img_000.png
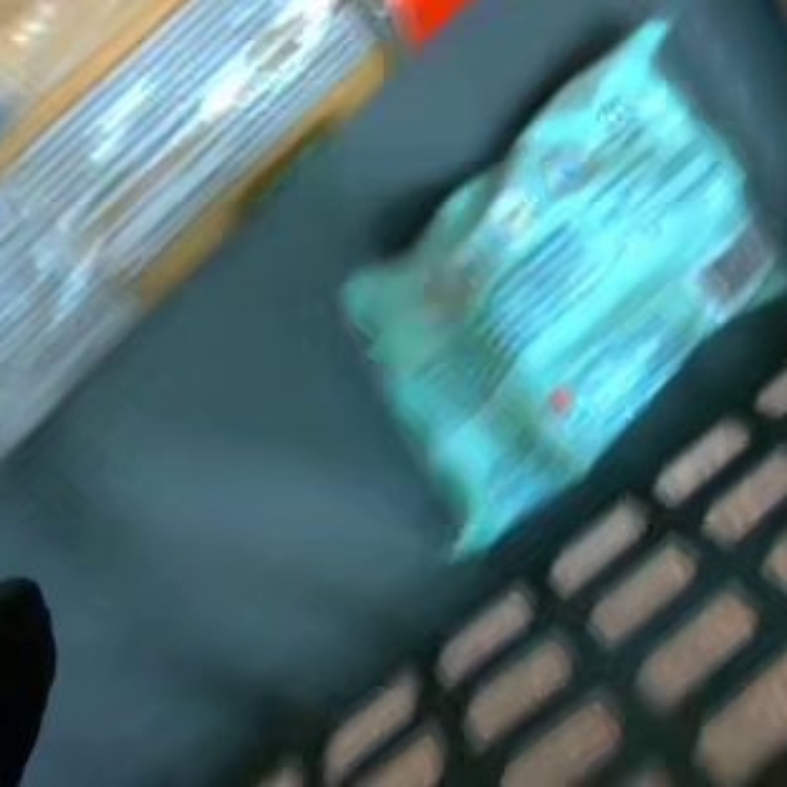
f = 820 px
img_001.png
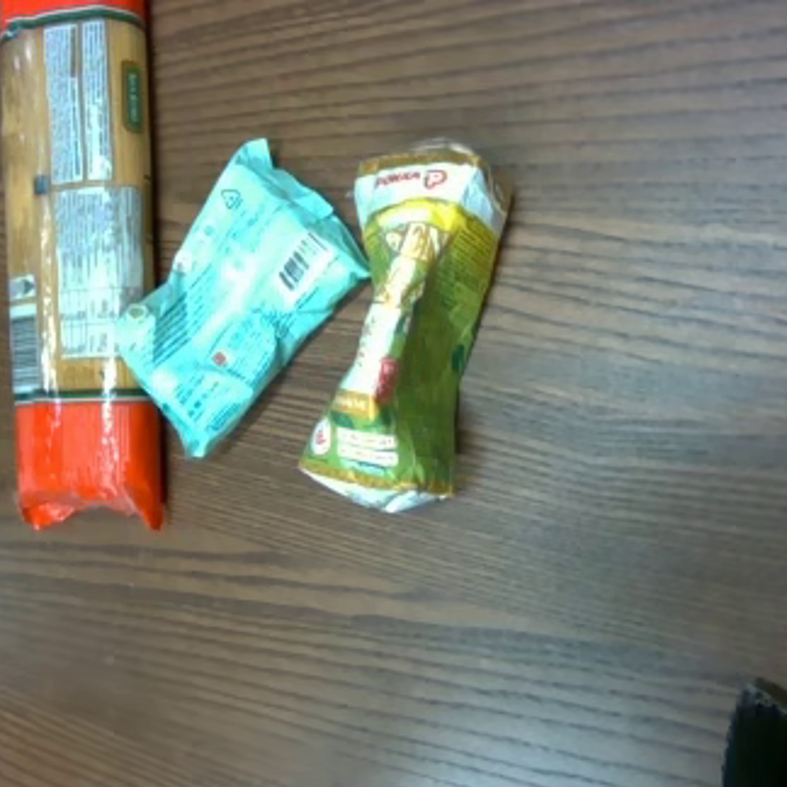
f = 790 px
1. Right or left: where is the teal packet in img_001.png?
Left.
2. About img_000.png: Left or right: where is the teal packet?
Right.
